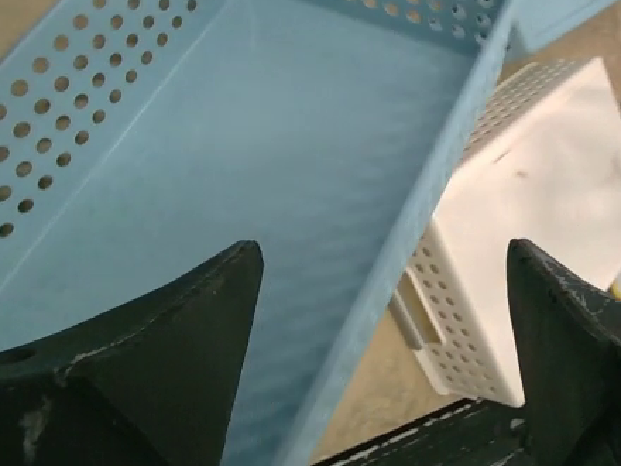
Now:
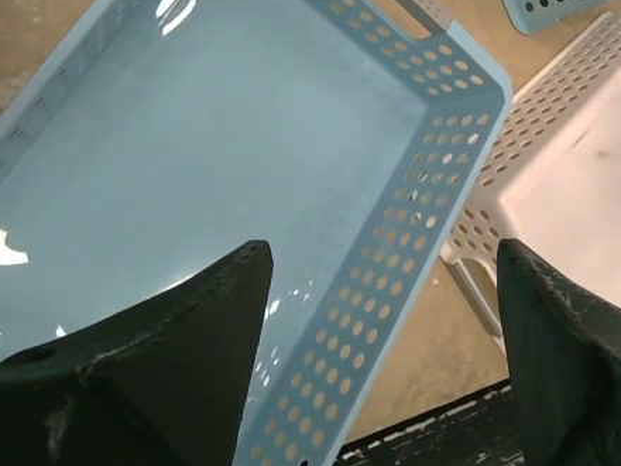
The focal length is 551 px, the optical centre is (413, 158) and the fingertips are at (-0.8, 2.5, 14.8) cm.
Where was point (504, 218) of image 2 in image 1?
[434, 232]
